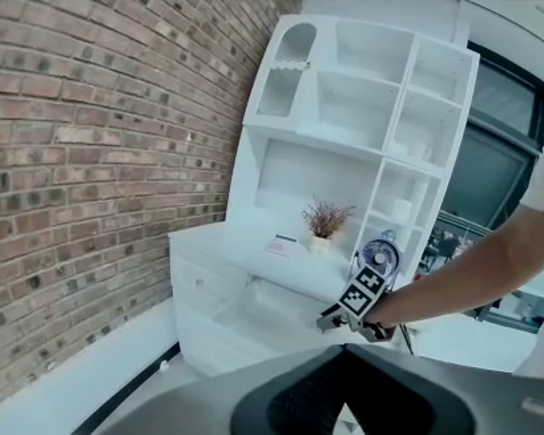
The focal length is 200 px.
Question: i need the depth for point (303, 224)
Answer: 120.9 cm

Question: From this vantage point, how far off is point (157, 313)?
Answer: 95.0 cm

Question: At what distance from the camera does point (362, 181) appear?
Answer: 102.5 cm

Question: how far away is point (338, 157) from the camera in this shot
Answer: 108.2 cm

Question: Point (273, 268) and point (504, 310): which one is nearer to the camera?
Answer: Point (273, 268)

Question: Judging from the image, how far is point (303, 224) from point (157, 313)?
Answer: 93.6 cm

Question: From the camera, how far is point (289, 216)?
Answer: 124.6 cm

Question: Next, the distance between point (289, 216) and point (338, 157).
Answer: 45.2 cm

